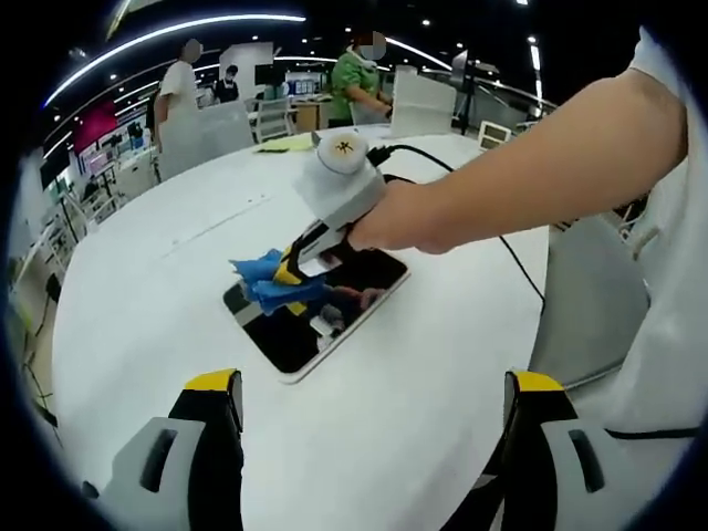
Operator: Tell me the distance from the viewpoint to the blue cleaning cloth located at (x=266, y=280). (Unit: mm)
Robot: Approx. 281 millimeters.
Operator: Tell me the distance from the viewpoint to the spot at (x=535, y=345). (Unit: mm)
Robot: Approx. 275 millimeters.
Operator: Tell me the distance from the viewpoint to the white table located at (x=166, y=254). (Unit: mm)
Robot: Approx. 335 millimeters.
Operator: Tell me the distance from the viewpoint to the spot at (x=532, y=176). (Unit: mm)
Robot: Approx. 122 millimeters.
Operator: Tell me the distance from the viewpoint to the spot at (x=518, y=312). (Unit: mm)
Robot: Approx. 302 millimeters.
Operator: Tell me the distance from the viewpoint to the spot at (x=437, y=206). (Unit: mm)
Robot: Approx. 172 millimeters.
